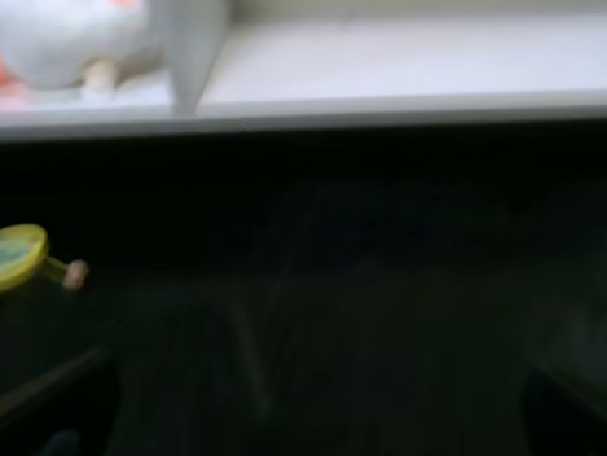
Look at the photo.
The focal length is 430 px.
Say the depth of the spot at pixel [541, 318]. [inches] About 10.1 in
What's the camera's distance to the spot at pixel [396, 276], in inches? About 11.5 in
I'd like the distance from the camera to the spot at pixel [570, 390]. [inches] About 3.2 in
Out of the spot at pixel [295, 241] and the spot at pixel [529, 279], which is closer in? The spot at pixel [529, 279]
